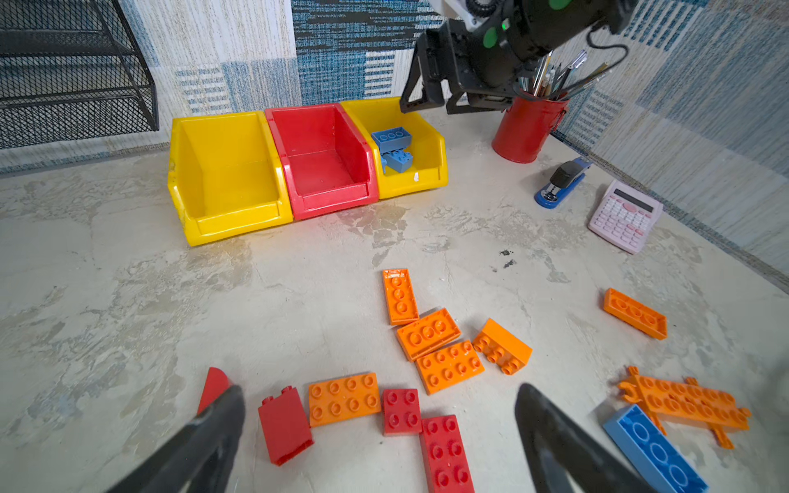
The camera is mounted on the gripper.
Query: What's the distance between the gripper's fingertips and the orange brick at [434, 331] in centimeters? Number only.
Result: 21.8
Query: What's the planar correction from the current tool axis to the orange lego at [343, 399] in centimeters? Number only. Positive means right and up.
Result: (-3.0, -14.8)
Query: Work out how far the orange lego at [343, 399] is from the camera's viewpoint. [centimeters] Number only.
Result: 25.1
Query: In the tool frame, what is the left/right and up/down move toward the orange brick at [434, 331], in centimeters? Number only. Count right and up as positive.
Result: (6.3, -13.1)
